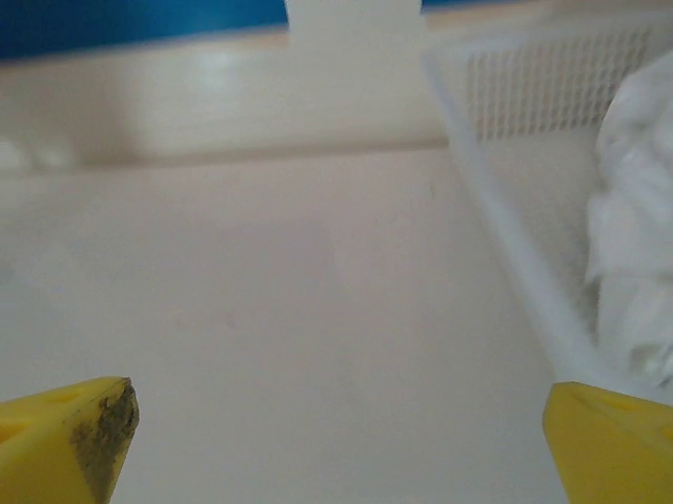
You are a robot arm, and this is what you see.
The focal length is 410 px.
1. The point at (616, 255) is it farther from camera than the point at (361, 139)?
no
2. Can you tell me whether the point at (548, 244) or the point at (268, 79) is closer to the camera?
the point at (548, 244)
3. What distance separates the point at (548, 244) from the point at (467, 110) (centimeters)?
15.4 cm
